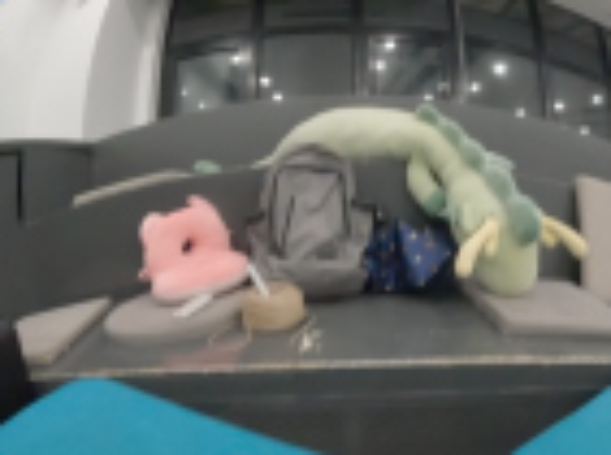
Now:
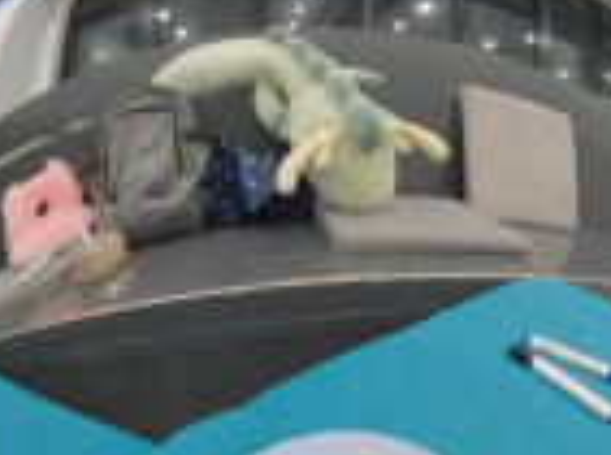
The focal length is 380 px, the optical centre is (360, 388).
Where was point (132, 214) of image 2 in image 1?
[303, 271]
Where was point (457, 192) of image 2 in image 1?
[573, 276]
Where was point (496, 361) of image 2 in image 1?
out of view
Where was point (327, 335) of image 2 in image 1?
[505, 406]
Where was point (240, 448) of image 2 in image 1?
out of view
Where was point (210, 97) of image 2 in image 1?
[364, 165]
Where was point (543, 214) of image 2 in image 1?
out of view
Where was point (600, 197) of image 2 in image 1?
out of view
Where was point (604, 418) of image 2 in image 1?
out of view
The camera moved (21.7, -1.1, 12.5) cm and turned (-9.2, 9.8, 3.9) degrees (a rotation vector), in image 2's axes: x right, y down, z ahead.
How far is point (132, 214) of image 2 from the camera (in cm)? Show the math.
In image 1: (303, 271)
Lens distortion: too large to triangulate
Depth ≈ 69.7 cm
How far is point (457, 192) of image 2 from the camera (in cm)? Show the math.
In image 1: (573, 276)
Lens distortion: too large to triangulate
Depth ≈ 108.5 cm
